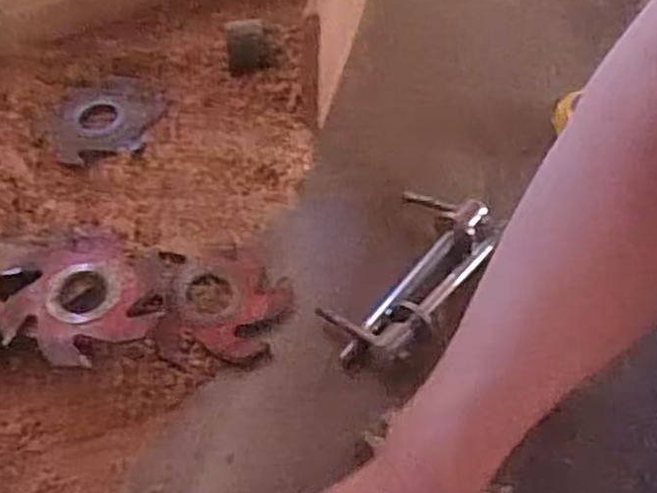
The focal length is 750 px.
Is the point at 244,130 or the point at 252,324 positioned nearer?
the point at 252,324

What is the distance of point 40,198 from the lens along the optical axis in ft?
2.02

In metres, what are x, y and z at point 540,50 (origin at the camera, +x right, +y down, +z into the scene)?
(0.209, -0.192, 0.752)

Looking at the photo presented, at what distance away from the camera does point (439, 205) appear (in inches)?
24.33

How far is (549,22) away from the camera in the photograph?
0.78 m

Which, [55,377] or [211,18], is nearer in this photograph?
[55,377]

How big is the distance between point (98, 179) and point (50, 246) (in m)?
0.10

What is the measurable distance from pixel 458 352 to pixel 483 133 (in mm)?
352

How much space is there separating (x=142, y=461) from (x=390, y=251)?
24.5 centimetres

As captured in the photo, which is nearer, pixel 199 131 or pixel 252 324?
pixel 252 324

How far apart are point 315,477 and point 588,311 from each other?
0.753 ft

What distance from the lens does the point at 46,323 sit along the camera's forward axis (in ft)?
1.67

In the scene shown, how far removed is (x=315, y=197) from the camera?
636 millimetres

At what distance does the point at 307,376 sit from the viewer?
1.742 feet

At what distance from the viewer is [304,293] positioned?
56.9 centimetres

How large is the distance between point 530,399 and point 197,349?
261 mm

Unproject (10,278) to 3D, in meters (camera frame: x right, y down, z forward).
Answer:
(-0.227, 0.023, 0.532)

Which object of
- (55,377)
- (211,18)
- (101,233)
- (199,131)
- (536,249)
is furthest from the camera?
(211,18)

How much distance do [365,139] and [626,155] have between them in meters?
0.36

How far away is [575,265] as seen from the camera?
1.126ft

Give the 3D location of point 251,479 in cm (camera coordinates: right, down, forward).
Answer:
(-5.1, 15.4, 49.1)

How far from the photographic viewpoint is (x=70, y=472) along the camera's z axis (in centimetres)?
48.7

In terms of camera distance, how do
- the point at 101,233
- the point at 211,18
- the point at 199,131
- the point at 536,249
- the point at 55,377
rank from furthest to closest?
1. the point at 211,18
2. the point at 199,131
3. the point at 101,233
4. the point at 55,377
5. the point at 536,249
